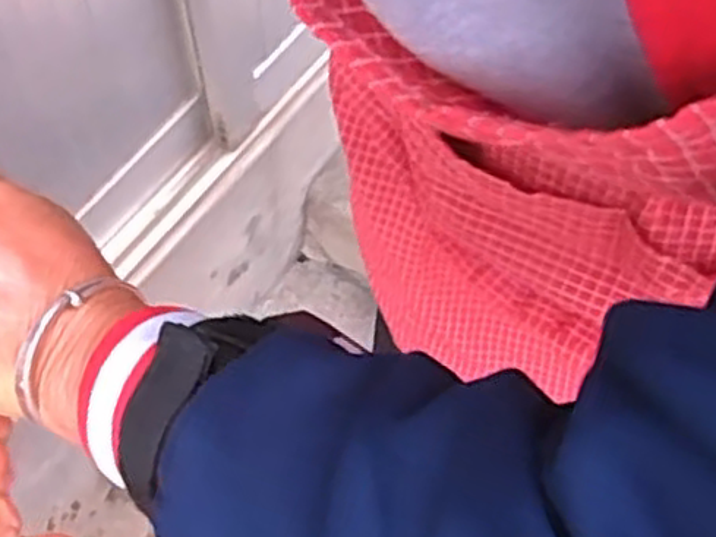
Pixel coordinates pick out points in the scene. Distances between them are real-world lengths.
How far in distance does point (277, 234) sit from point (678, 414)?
1.02 metres

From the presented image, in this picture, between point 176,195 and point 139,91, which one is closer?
point 139,91

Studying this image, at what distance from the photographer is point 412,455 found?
217 mm

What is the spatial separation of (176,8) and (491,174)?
1.714 feet

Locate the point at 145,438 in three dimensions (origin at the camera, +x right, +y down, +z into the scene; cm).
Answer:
(-6.4, 5.1, 27.9)

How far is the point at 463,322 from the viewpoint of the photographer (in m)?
0.62

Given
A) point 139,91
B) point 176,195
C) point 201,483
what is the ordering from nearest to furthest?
point 201,483, point 139,91, point 176,195

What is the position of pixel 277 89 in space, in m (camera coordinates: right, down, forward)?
(-0.086, -0.187, 1.002)

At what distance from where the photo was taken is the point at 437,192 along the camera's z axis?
470 millimetres

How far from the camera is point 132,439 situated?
0.929 ft

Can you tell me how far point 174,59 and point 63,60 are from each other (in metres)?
0.14

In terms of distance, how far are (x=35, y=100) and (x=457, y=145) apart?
46.9cm

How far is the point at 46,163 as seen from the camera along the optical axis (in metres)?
0.80

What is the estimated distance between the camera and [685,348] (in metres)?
0.15

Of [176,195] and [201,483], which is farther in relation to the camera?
[176,195]

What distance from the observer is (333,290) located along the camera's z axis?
125.8 cm

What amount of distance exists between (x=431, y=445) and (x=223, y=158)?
2.622ft

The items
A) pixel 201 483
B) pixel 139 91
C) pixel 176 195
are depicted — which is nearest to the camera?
pixel 201 483

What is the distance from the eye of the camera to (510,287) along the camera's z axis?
530 mm

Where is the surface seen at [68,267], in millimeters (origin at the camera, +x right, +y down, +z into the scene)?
(-105, 0, 337)

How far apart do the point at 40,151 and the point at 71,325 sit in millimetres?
501

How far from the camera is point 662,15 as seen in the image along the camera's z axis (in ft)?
0.52
